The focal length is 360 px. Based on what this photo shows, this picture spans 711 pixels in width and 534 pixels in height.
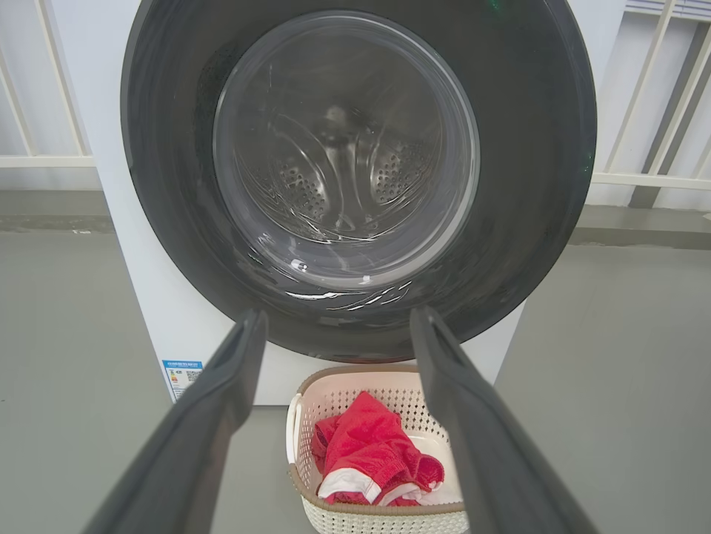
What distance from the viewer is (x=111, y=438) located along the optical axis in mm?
603

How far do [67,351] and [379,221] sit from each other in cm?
76.0

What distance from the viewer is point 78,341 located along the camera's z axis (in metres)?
0.790

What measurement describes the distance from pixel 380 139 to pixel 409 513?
1.409 ft

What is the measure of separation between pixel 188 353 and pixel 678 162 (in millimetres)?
1803

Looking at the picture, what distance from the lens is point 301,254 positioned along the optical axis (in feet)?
1.688

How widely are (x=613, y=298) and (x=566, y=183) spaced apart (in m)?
0.866

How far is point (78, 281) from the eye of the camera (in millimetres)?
975

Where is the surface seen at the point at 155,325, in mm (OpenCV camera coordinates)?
(-314, 92, 553)

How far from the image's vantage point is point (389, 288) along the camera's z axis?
500mm

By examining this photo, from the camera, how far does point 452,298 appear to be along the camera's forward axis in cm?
47.2

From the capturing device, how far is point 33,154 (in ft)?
3.692

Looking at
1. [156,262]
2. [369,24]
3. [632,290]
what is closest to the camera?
[369,24]

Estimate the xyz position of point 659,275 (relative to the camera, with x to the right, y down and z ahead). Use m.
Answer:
(0.942, 0.027, 1.155)

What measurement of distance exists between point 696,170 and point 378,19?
1.670 metres

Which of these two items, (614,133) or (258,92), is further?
(614,133)

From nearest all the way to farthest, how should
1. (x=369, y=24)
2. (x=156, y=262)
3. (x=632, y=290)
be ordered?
1. (x=369, y=24)
2. (x=156, y=262)
3. (x=632, y=290)

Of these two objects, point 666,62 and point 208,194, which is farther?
point 666,62

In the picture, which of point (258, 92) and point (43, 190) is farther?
point (43, 190)

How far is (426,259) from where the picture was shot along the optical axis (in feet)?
1.585

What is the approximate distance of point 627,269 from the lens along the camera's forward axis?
1.180m

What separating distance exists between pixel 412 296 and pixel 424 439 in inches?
11.40

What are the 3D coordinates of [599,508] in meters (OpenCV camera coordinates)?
(0.362, 0.359, 0.550)
